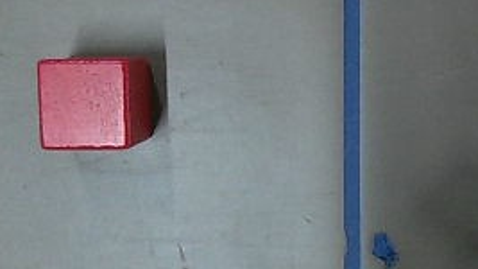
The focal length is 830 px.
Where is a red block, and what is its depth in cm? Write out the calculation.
Location: (97, 99)
Edges: (40, 104), (158, 104)
Size in the image = 158 − 40 = 118 px
True size ≈ 6.9 cm
Depth = focal length × true size / size in the image = 830 × 6.9 / 118 = 48.5 cm
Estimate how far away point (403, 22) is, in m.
0.49
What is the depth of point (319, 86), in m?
0.49
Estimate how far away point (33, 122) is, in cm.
49.7
